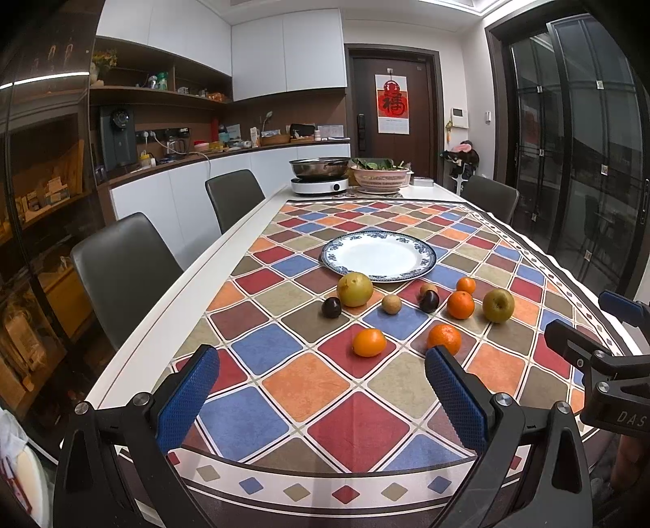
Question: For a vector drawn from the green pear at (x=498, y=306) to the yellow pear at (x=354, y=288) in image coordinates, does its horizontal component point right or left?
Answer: left

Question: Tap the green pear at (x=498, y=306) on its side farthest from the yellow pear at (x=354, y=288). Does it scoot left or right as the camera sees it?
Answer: left

